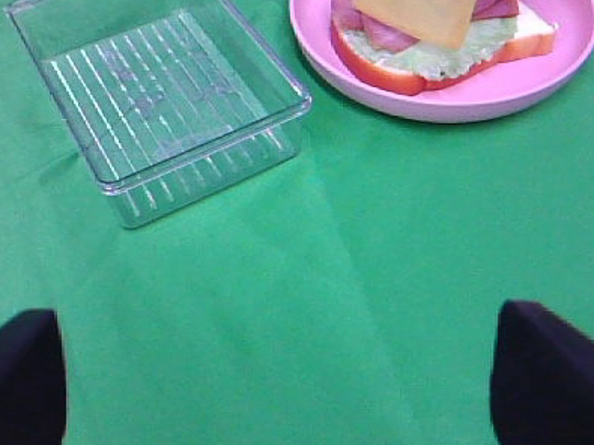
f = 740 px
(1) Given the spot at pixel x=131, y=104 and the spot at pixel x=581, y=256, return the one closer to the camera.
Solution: the spot at pixel x=581, y=256
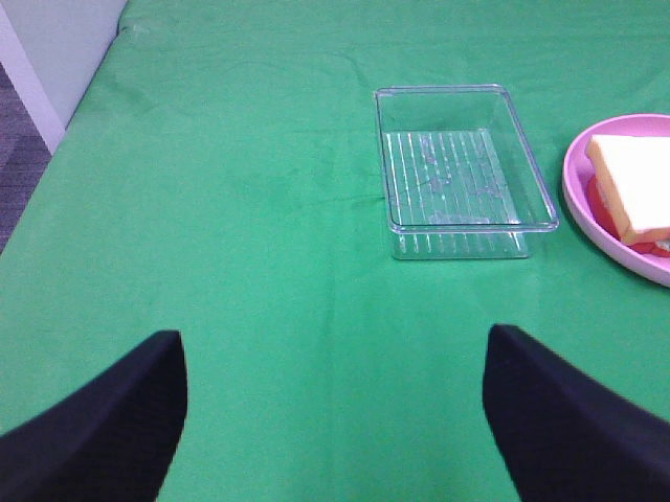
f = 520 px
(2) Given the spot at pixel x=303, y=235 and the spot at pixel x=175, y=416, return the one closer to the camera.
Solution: the spot at pixel x=175, y=416
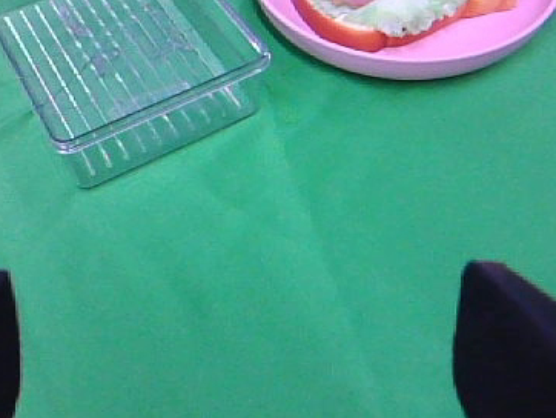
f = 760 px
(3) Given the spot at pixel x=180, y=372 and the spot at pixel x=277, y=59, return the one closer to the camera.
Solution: the spot at pixel x=180, y=372
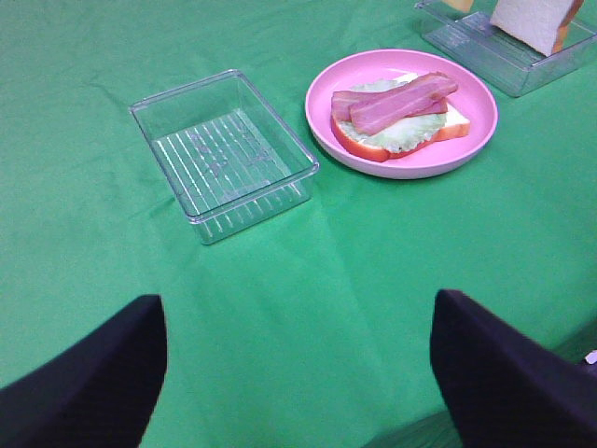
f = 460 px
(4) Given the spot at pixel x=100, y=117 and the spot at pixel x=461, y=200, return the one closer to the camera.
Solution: the spot at pixel x=461, y=200
